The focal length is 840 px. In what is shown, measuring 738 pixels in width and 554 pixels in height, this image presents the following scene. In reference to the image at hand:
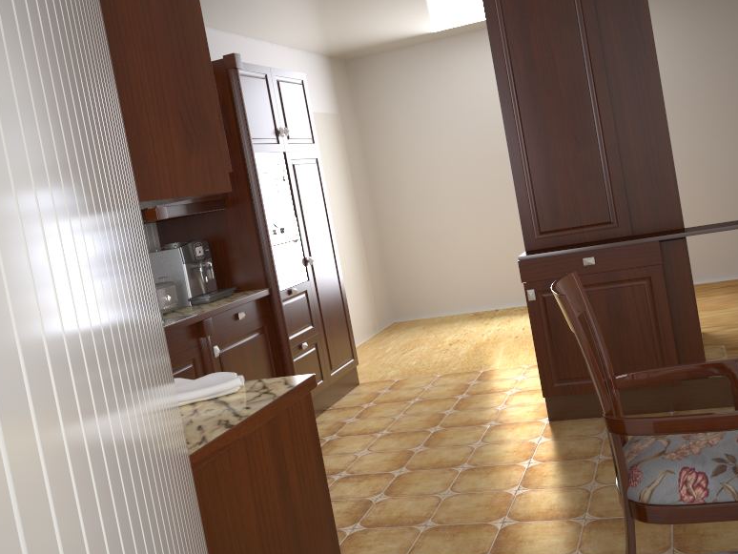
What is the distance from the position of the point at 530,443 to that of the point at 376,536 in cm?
97

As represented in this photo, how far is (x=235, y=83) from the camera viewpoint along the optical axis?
4314 mm

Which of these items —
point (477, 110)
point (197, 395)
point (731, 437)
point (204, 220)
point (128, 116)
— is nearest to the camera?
point (128, 116)

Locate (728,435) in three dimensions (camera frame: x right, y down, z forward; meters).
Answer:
(0.72, 0.32, 1.67)

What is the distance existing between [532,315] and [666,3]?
405 cm

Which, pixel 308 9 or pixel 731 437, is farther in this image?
pixel 308 9

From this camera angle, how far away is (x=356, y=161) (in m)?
7.56

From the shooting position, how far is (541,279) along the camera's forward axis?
3828 millimetres

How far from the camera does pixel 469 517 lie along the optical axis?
10.0 feet

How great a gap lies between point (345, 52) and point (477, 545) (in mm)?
5277

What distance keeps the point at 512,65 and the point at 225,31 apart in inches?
97.2

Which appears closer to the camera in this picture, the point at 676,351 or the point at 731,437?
the point at 731,437

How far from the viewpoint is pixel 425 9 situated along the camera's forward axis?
598 cm

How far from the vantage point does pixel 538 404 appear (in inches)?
169

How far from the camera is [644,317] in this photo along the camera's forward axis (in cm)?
370

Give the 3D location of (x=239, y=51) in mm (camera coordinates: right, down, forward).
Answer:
(-889, -1557, 5771)

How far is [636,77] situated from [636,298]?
100cm

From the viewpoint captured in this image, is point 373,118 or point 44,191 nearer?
point 44,191

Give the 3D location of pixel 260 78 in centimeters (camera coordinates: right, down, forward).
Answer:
(-61, -112, 473)

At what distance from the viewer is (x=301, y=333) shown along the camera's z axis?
4.78 meters

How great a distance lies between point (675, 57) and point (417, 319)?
317cm

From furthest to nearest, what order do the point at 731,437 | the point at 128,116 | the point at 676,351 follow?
the point at 676,351 → the point at 731,437 → the point at 128,116

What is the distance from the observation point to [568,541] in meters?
2.71
